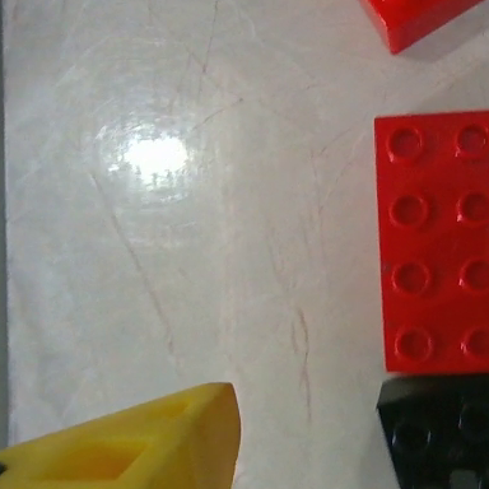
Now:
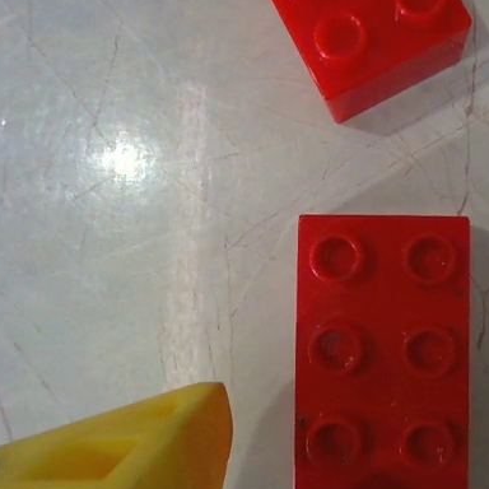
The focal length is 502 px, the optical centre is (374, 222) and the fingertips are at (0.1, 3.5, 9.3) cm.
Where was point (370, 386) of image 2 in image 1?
[434, 236]
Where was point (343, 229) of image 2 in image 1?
[408, 124]
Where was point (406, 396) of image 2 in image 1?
[462, 242]
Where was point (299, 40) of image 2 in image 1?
out of view
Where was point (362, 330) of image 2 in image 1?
[427, 195]
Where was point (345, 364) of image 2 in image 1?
[416, 220]
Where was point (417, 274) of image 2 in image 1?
[464, 152]
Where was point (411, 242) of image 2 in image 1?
[459, 130]
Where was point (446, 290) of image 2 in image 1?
[487, 163]
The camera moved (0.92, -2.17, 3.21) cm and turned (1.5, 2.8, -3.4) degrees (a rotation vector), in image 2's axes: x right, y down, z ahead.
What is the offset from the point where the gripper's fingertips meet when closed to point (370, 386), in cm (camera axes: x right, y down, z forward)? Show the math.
Same point in image 1: (434, 236)
Lens distortion: small
Without the rotation = (434, 236) rotated by (-1.5, -2.8, 3.4) degrees = (408, 252)
Disparity in y = 252 − 386 = -134 px
Pixels from centre = 252 − 222 = 30 px
Depth = (focal length × move down − pixels from centre × move ahead) / disparity = (502 × (-2.17) − 30 × 3.21) / (-134) = (-1089.34 − 96.3) / (-134) = -1185.64 / (-134) = 8.8 cm
Right of the camera = (x − centre x) × depth / focal length = (370 − 374) × 8.8 / 502 = -0.1 cm
Down from the camera = (y − centre y) × depth / focal length = (386 − 222) × 8.8 / 502 = 2.9 cm
From the fingertips = (right, down, depth) − fingertips = (-0.1, 2.9, 8.8) − (0.1, 3.5, 9.3) = (-0.2, -0.6, -0.5) cm
Between the fingers? yes
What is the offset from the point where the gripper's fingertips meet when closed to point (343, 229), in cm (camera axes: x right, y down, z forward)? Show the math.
Same point in image 1: (408, 124)
Lens distortion: small
Without the rotation = (408, 124) rotated by (-1.5, -2.8, 3.4) degrees = (389, 139)
Disparity in y = 139 − 229 = -90 px
Pixels from centre = 139 − 222 = -83 px
Depth = (focal length × move down − pixels from centre × move ahead) / disparity = (502 × (-2.17) − (-83) × 3.21) / (-90) = (-1089.34 − (-266.43)) / (-90) = -822.91 / (-90) = 9.1 cm
Right of the camera = (x − centre x) × depth / focal length = (343 − 374) × 9.1 / 502 = -0.6 cm
Down from the camera = (y − centre y) × depth / focal length = (229 − 222) × 9.1 / 502 = 0.1 cm
From the fingertips = (right, down, depth) − fingertips = (-0.6, 0.1, 9.1) − (0.1, 3.5, 9.3) = (-0.7, -3.4, -0.2) cm
Between the fingers? no
